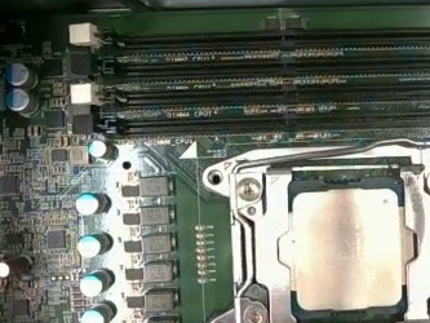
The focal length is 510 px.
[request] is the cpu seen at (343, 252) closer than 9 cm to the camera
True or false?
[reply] false
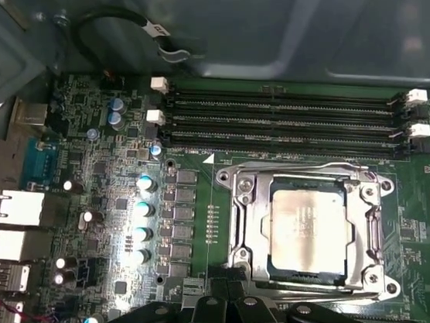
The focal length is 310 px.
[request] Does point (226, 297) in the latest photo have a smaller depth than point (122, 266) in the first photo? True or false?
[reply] true
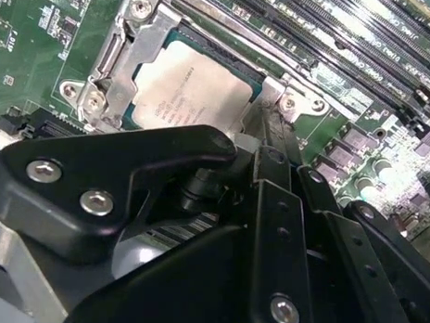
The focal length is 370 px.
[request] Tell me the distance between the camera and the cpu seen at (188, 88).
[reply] 15.3 cm
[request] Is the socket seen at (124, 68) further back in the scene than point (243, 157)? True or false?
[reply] true
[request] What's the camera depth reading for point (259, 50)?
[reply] 14.8 cm
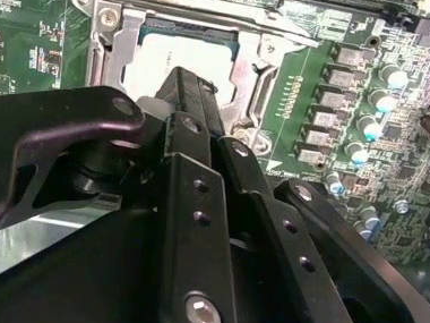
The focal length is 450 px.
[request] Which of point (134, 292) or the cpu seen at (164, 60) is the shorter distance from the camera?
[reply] point (134, 292)
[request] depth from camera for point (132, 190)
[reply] 11.0 cm
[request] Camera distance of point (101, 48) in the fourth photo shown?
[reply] 18.8 cm
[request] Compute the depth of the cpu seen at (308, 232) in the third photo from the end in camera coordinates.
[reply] 16.8 cm
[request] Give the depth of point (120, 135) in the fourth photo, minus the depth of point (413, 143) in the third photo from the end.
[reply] -6.8 cm
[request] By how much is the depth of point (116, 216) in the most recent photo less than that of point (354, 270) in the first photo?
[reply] 9.5 cm
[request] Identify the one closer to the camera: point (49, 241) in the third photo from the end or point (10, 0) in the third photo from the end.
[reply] point (10, 0) in the third photo from the end
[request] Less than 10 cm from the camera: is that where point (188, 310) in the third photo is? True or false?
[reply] true
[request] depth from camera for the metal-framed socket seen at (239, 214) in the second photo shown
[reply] 17.5 cm
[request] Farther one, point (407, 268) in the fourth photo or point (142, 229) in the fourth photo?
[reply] point (407, 268) in the fourth photo
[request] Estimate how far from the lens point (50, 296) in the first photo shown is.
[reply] 19.8 cm
